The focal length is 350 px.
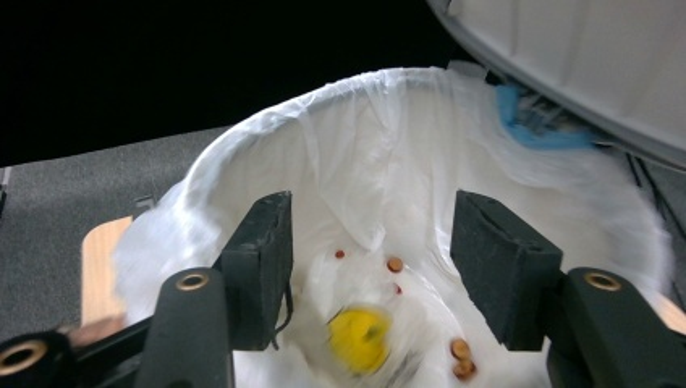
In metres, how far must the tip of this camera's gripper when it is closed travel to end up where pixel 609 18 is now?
0.125

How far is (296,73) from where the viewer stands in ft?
3.677

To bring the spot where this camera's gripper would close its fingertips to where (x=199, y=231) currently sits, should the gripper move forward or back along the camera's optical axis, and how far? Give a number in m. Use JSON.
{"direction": "forward", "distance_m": 0.029}

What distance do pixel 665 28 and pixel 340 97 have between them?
0.150 metres

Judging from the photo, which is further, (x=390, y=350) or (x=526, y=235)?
(x=390, y=350)

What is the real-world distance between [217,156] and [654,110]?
0.198m

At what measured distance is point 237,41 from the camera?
1.002 meters

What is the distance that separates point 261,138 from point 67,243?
1.235 metres

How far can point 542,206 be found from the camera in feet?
0.672

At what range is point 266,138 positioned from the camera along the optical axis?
198mm

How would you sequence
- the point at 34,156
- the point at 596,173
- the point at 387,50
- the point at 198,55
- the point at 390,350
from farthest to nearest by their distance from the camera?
1. the point at 34,156
2. the point at 387,50
3. the point at 198,55
4. the point at 390,350
5. the point at 596,173

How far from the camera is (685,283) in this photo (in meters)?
1.131

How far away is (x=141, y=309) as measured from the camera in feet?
0.505

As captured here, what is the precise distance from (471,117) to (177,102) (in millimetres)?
1143

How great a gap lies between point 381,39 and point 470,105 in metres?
0.953

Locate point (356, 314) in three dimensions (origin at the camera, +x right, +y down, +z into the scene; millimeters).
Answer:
(14, 111, 326)

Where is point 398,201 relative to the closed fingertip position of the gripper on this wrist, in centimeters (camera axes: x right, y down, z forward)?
(4.2, -0.3, 20.2)

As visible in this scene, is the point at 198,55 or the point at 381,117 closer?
the point at 381,117

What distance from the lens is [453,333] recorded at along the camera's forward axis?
12.48 inches

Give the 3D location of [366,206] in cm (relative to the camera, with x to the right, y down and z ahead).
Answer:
(2.2, 1.0, 31.6)

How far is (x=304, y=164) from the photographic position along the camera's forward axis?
0.788 ft

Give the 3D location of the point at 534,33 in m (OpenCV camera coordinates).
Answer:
(0.096, -0.081, 0.173)

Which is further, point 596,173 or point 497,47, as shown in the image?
point 497,47

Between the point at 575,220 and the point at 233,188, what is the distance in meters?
0.188

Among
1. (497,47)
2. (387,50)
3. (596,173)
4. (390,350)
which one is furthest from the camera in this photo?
(387,50)

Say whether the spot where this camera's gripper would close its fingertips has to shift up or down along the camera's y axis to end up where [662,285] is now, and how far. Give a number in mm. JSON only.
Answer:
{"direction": "down", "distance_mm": 29}

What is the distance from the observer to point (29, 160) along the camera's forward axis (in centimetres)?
123.4
